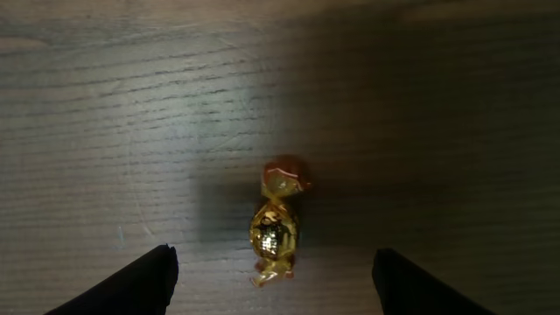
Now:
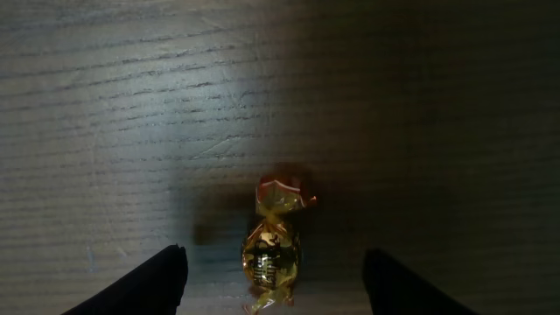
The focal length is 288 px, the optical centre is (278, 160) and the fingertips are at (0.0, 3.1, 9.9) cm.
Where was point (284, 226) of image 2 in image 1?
[284, 207]
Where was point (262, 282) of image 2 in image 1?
[266, 253]
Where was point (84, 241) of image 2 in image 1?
[117, 221]
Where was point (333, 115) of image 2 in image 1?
[325, 115]
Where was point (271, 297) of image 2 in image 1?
[274, 269]
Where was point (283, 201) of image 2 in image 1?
[284, 186]
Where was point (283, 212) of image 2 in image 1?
[284, 195]
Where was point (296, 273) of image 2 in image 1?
[294, 246]
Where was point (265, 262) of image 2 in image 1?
[269, 236]
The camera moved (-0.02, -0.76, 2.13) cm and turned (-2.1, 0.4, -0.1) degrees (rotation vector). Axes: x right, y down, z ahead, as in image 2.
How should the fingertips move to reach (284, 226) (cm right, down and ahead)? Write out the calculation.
Same point in image 1: (284, 207)
Lens distortion: small
Without the rotation = (284, 207) rotated by (2.1, -0.4, 0.1) degrees = (282, 196)
Shift in y = 196 - 226 = -30 px
Pixels from centre = 196 - 160 = 36 px
Depth = (focal length × move down - pixels from centre × move ahead) / shift = (288 × (-0.76) - 36 × 2.13) / (-30) = (-218.88 - 76.68) / (-30) = -295.56 / (-30) = 9.9 cm
Right of the camera = (x - centre x) × depth / focal length = (284 - 278) × 9.9 / 288 = 0.2 cm
Down from the camera = (y - centre y) × depth / focal length = (226 - 160) × 9.9 / 288 = 2.3 cm
Offset = (right, down, depth) - fingertips = (0.2, 2.3, 9.9) - (0.0, 3.1, 9.9) = (0.2, -0.8, 0.0) cm
Is that point where the fingertips would close? yes
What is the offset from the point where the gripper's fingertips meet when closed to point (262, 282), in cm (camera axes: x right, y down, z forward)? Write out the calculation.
Same point in image 1: (266, 253)
Lens distortion: small
Without the rotation = (266, 253) rotated by (2.1, -0.4, 0.1) degrees = (264, 241)
Shift in y = 241 - 282 = -41 px
Pixels from centre = 241 - 160 = 81 px
Depth = (focal length × move down - pixels from centre × move ahead) / shift = (288 × (-0.76) - 81 × 2.13) / (-41) = (-218.88 - 172.53) / (-41) = -391.41 / (-41) = 9.5 cm
Right of the camera = (x - centre x) × depth / focal length = (262 - 278) × 9.5 / 288 = -0.5 cm
Down from the camera = (y - centre y) × depth / focal length = (282 - 160) × 9.5 / 288 = 4.0 cm
Offset = (right, down, depth) - fingertips = (-0.5, 4.0, 9.5) - (0.0, 3.1, 9.9) = (-0.5, 0.9, -0.4) cm
Is that point where the fingertips would close? yes
